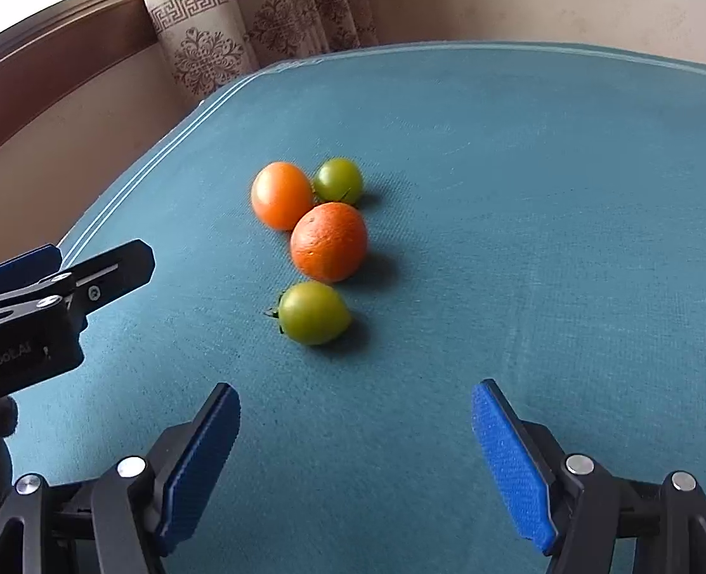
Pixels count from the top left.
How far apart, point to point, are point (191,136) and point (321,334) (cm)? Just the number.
33.2
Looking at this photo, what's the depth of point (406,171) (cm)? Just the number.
24.9
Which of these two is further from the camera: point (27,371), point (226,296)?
point (226,296)
